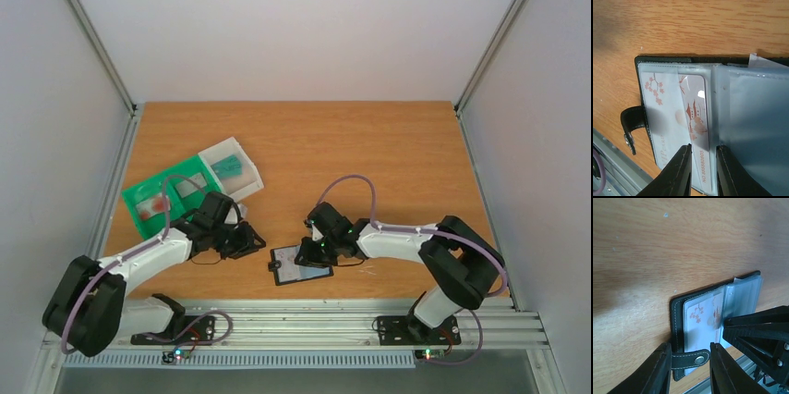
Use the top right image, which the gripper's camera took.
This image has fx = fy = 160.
[request] how far in front of the tool tip is the white credit card near (669, 122), along the approach
Tell me briefly.
[reply] 22 millimetres along the approach axis.
[request] how far to the greyish-blue sleeves near (777, 130) from gripper tips in each direction
Answer in a sentence.
[reply] Shift 30 millimetres right, 31 millimetres up and 18 millimetres back.
[request] In which lateral direction, left or right, does the white credit card near (669, 122) sit relative to the gripper? Tell me briefly.
[reply] Left, no doubt.
